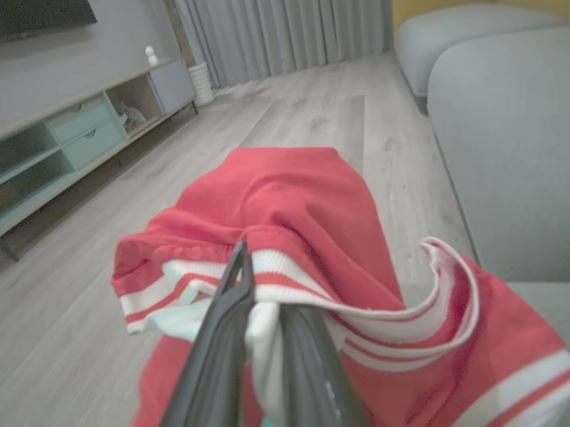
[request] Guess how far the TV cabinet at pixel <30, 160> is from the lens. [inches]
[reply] approximately 53 in
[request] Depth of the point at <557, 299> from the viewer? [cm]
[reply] approximately 26 cm
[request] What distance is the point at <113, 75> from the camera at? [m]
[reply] approximately 2.16 m
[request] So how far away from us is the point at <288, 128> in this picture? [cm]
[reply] approximately 183 cm
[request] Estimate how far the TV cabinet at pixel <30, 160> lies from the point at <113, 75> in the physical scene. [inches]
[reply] approximately 46 in
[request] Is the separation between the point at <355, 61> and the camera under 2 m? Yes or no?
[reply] no
